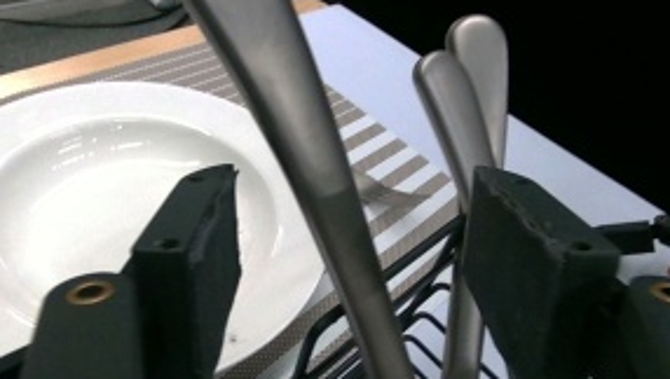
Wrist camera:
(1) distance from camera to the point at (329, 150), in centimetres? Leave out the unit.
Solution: 9.7
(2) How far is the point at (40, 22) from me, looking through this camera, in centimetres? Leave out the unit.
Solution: 152.3
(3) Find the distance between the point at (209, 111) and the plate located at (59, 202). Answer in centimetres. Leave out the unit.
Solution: 10.7
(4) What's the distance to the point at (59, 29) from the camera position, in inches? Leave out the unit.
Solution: 60.0
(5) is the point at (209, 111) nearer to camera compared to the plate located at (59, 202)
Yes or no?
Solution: no
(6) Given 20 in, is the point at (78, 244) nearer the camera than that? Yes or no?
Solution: yes
